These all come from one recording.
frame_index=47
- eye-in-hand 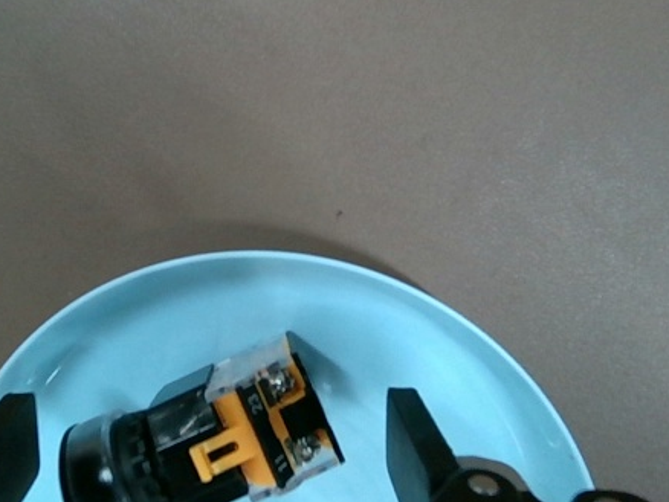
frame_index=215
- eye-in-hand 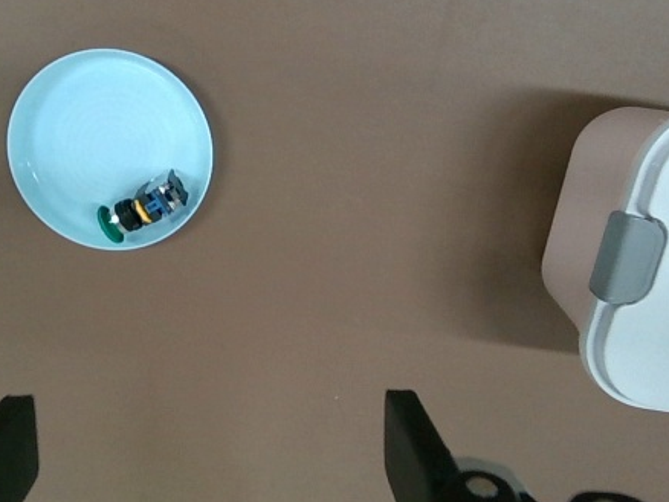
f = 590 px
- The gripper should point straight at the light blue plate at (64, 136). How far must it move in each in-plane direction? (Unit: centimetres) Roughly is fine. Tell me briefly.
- 16 cm left and 7 cm up, roughly.
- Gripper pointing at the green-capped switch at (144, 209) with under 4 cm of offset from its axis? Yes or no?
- no
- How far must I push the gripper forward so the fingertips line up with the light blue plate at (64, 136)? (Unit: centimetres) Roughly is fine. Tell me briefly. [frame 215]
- Roughly 39 cm ahead of the tips.
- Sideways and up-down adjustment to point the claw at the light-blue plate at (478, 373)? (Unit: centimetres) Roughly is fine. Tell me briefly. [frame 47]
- Correction is 7 cm right and 1 cm up.
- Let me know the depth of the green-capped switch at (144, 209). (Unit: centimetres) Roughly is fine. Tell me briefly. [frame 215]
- Approximately 52 cm.
